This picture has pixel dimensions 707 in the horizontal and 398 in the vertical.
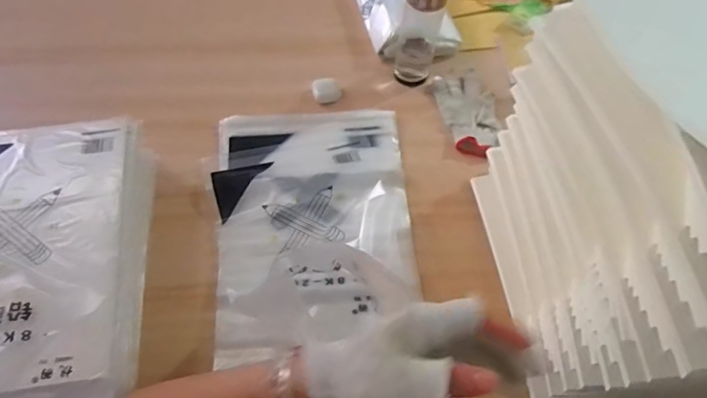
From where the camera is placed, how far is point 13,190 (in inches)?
24.36

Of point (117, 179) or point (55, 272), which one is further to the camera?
point (117, 179)

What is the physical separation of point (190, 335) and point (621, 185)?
53.9 centimetres

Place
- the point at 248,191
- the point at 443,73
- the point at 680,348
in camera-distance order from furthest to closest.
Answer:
the point at 443,73
the point at 248,191
the point at 680,348

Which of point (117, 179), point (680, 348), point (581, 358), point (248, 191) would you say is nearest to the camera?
point (680, 348)

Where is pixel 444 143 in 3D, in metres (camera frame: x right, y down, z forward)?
(0.155, -0.093, 0.844)

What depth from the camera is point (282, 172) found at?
0.78 meters

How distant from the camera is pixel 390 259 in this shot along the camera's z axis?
647 mm

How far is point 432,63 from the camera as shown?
0.90m

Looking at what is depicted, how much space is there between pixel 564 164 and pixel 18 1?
1113mm

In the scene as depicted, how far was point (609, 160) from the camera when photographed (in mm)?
443

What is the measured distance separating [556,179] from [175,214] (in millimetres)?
545

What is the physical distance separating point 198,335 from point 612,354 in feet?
1.62

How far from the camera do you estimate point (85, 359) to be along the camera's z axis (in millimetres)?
508

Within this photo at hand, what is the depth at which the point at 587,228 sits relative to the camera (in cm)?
47.6

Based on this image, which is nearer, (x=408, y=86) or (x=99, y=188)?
(x=99, y=188)

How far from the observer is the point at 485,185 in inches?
30.05

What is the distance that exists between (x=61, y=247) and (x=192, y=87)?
499 millimetres

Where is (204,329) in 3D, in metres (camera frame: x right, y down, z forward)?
(-0.209, 0.183, 0.644)

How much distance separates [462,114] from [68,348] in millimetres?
693

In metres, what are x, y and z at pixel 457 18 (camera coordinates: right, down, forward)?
(0.207, -0.358, 1.006)

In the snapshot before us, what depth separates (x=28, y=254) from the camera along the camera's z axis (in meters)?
0.57

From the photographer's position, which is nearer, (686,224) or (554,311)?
(686,224)
